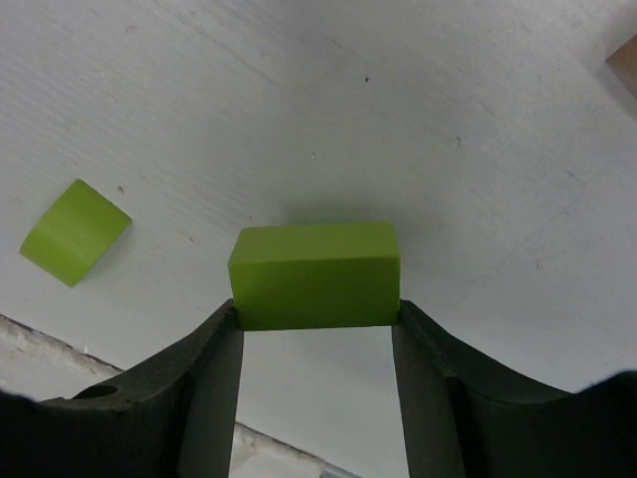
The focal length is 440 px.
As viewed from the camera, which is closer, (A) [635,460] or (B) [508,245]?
(A) [635,460]

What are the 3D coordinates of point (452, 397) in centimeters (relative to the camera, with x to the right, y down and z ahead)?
(2.4, 2.9, 7.8)

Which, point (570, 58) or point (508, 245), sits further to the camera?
point (508, 245)

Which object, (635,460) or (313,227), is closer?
(635,460)

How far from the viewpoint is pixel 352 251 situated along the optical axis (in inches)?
5.18

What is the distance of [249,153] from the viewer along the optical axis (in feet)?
0.495

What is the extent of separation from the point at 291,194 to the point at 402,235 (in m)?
0.043

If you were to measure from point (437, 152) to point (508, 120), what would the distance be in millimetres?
23

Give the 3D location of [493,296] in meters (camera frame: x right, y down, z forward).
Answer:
(0.068, 0.023, 0.168)

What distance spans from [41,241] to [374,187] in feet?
0.432

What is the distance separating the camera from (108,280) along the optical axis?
0.198 metres

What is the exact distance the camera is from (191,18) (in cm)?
12.9

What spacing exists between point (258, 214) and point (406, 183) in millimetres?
56

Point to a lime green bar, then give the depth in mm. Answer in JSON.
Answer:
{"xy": [315, 275], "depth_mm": 132}

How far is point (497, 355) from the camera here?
18.6cm

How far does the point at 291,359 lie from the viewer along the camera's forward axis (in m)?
0.209

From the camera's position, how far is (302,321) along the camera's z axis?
0.461 ft

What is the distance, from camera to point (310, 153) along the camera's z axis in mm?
147

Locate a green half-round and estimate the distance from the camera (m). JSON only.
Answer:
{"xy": [74, 230], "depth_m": 0.170}
